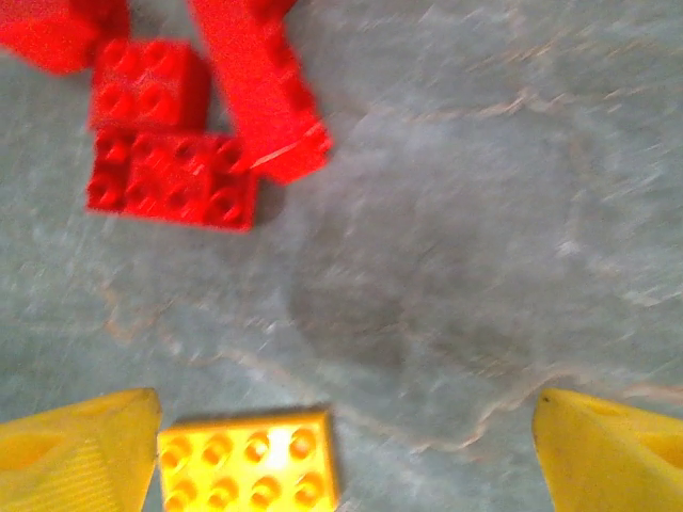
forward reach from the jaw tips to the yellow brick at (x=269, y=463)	3.0 centimeters
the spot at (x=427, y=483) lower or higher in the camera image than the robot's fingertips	lower
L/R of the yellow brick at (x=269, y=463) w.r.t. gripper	left
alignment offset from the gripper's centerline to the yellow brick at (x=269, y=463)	left 2.7 centimeters, then down 5.8 centimeters
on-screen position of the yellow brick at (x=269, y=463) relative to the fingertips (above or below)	below
